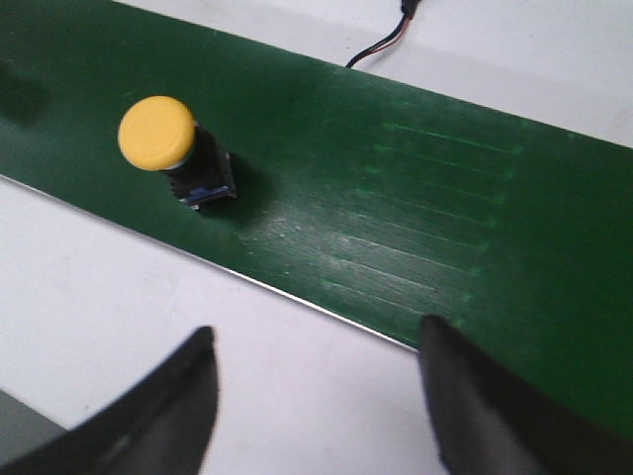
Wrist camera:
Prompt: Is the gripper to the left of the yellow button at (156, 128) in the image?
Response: no

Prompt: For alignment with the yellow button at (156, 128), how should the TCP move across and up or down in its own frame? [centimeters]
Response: left: 7.9 and up: 3.3

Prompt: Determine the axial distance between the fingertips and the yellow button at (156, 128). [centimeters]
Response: 13.7

